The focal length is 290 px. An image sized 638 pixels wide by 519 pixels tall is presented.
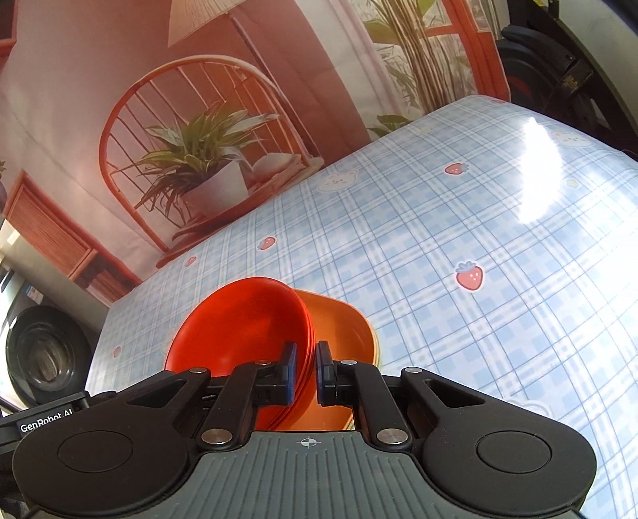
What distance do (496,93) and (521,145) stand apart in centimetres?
37.0

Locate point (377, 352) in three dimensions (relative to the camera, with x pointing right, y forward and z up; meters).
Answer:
(0.050, 0.199, -0.051)

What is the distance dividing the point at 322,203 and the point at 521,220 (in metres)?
0.263

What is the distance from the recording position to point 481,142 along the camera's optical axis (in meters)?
0.318

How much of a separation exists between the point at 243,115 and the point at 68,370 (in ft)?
4.511

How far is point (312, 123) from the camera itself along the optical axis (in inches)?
21.20

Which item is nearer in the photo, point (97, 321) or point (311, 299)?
point (311, 299)

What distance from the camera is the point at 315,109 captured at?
0.517m

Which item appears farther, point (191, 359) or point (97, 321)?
point (97, 321)

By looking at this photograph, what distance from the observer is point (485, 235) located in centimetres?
24.4

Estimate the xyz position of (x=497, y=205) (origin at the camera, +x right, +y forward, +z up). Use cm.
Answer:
(19.7, 25.4, 7.5)

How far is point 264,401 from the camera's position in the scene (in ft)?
0.293

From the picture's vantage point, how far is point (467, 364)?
0.191 m

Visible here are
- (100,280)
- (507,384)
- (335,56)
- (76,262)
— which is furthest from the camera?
(100,280)

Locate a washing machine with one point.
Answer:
[44,355]

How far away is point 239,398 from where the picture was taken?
73mm

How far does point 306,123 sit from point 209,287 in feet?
1.205

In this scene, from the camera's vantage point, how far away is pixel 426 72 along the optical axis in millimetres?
465
